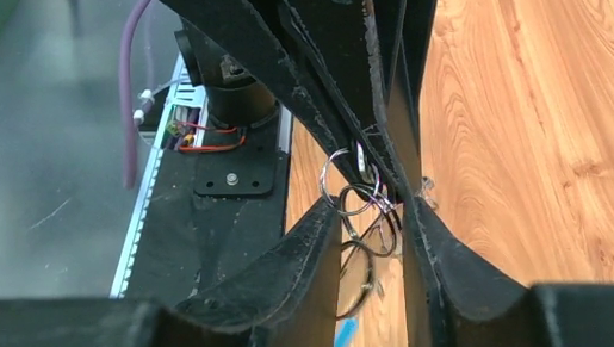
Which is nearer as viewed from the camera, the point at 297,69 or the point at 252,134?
the point at 297,69

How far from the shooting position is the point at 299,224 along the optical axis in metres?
0.122

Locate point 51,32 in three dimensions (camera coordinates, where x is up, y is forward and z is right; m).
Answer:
(0.162, 0.619, -0.290)

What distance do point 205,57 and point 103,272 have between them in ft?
0.626

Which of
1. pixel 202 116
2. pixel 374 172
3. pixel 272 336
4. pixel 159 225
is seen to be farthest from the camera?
pixel 202 116

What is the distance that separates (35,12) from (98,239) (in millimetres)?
342

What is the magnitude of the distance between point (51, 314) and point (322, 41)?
7.8cm

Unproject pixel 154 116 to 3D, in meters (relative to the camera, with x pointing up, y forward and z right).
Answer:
(0.058, 0.533, -0.150)

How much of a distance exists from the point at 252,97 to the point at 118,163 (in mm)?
142

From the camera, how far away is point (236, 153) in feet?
1.606

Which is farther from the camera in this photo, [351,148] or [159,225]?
[159,225]

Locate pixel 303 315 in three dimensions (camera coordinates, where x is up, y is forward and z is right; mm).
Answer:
(-24, 87, 0)

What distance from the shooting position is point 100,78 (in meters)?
0.570

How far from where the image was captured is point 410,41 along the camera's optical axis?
0.469 feet

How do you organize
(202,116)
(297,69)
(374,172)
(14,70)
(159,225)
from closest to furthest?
(297,69), (374,172), (159,225), (202,116), (14,70)

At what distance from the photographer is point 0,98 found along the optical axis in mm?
561

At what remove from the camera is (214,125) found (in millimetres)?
506

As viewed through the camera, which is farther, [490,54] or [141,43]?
[141,43]

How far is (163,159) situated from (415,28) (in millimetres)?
391

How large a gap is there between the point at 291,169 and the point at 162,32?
0.827 ft

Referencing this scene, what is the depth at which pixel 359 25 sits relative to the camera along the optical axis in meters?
0.098

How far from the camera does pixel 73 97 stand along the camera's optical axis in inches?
21.85

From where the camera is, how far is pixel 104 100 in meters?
0.549
